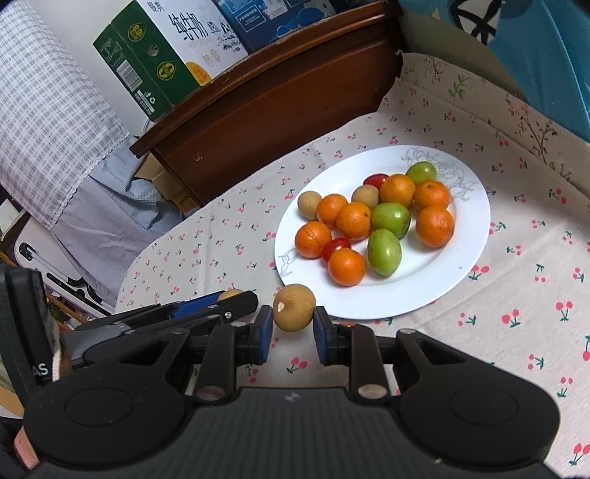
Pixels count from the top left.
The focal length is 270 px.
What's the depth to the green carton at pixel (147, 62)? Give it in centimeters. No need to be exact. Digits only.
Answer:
30
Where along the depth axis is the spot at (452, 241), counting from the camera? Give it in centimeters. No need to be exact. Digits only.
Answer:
19
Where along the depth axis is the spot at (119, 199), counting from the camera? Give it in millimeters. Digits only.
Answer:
581
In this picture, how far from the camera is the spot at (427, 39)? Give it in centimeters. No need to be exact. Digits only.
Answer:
24
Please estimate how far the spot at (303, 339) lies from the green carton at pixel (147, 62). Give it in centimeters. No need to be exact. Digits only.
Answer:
43
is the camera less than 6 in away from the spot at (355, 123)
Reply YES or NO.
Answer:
NO
